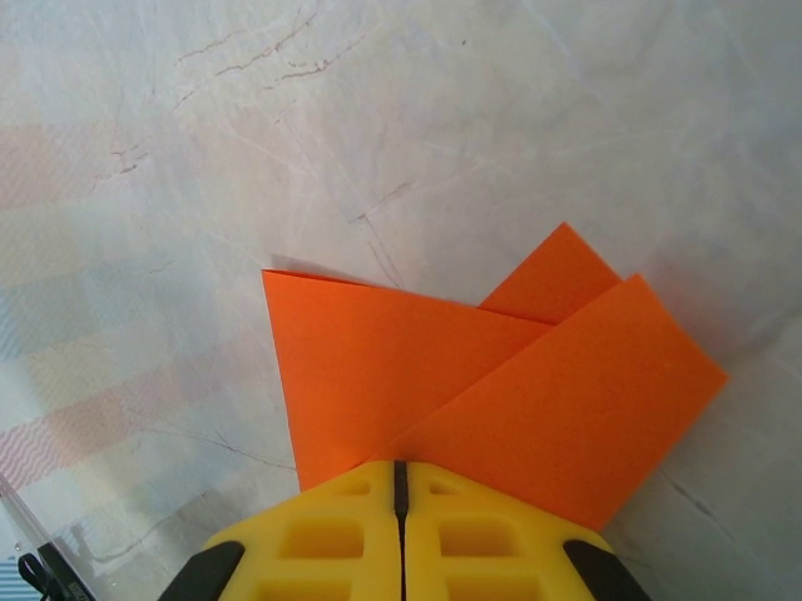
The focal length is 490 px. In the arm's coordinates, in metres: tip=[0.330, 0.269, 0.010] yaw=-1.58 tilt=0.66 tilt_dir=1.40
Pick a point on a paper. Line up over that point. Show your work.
Paper: pixel (414, 376)
Going straight down, the gripper lands at: (408, 482)
Error right in the picture ≈ 0.003 m
Error up in the picture ≈ 0.026 m
Picture right, in the arm's axes = (cos(yaw), sin(yaw)) = (cos(-1.58), sin(-1.58)) = (-0.009, -1.000)
Picture up, in the arm's axes = (-sin(yaw), cos(yaw)) = (1.000, -0.009)
Move = error right × picture right + error up × picture up = 0.003 × (-0.009, -1.000) + 0.026 × (1.000, -0.009) = (0.026, -0.003) m
Target = tip + move = (0.330, 0.269) + (0.026, -0.003) = (0.356, 0.266) m
Length of the move = √(0.026² + (-0.003)²) = 0.026 m
Lined up before the move (within 0.02 m)? 0.026 ≥ 0.02, so no
